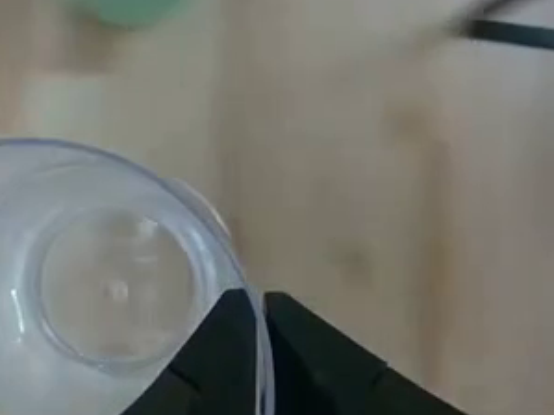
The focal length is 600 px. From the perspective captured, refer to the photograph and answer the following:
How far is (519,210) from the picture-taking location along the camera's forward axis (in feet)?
1.13

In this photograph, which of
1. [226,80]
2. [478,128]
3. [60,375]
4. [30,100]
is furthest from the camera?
[478,128]

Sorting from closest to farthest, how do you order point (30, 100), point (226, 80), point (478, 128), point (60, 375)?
point (60, 375) < point (30, 100) < point (226, 80) < point (478, 128)

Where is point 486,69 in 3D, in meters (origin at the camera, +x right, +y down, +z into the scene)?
(0.113, -0.075, 0.342)

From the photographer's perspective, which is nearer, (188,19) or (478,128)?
(188,19)

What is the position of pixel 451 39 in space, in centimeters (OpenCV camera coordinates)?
(9.3, -9.1, 33.8)

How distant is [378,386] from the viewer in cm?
7.2

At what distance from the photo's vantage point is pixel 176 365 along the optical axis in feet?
0.24

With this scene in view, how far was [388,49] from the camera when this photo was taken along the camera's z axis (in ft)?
1.08

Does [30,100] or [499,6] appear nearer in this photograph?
[30,100]

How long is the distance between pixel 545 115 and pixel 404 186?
0.09 metres

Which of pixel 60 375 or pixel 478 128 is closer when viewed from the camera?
pixel 60 375

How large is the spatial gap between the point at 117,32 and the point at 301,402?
0.832ft

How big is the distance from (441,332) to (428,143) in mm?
101

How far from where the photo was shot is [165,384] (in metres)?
0.07

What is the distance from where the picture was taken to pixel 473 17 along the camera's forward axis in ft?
1.12

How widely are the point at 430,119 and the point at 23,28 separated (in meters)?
0.21

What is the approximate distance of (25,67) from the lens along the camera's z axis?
283mm

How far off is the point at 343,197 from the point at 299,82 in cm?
6.4

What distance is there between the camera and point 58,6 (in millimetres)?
288

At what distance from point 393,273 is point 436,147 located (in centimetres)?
7.1

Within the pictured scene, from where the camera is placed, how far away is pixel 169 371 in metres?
0.07

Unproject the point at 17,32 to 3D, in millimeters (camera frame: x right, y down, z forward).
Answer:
(-126, -85, 283)
